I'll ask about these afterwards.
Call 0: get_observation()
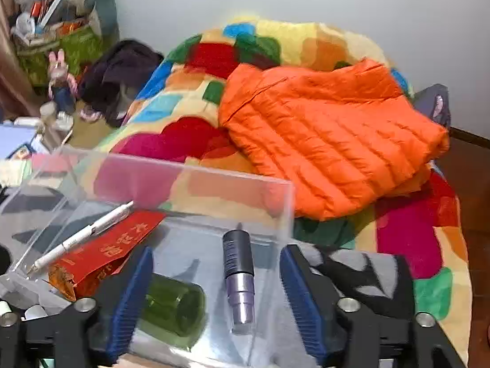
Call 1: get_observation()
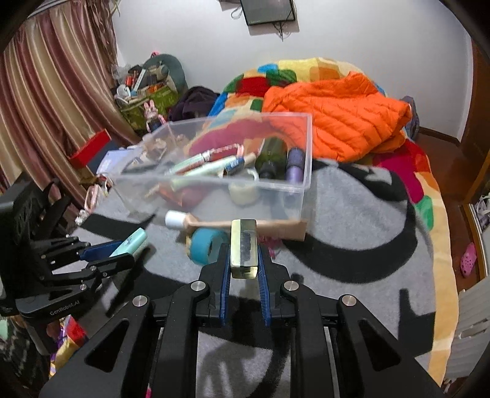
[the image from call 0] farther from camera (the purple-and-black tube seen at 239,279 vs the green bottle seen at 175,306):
the purple-and-black tube
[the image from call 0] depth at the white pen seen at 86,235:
26.4 centimetres
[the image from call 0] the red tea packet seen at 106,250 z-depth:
23.7 centimetres
